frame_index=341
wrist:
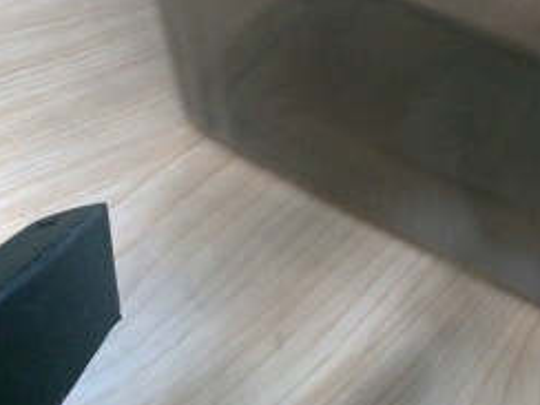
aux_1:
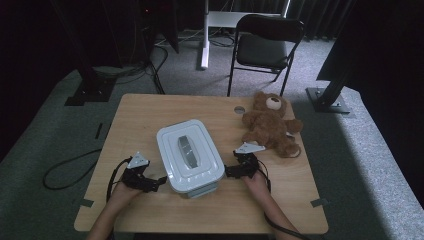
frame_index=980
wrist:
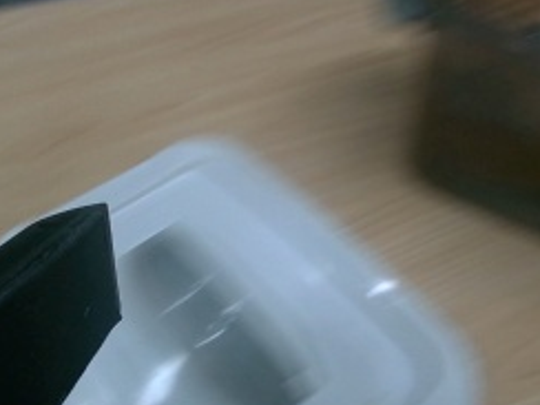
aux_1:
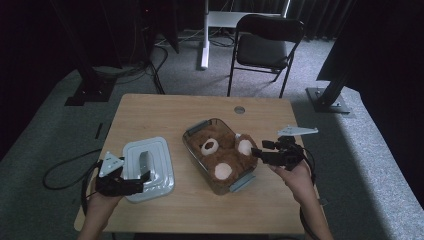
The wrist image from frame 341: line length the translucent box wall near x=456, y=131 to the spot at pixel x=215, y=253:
10 centimetres
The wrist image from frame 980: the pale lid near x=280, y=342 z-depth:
25 centimetres
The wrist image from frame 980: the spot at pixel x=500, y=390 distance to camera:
23 centimetres
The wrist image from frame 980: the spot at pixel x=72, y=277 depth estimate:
8 centimetres
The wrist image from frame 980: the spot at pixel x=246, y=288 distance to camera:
27 centimetres
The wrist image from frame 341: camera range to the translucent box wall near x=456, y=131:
18 centimetres
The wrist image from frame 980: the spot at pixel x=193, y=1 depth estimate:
48 centimetres
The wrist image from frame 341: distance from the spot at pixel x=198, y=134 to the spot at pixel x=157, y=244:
4 centimetres
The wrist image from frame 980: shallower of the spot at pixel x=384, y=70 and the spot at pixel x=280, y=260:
The spot at pixel x=280, y=260
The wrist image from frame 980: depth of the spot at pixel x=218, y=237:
29 centimetres
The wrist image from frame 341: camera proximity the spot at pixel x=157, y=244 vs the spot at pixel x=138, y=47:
The spot at pixel x=157, y=244
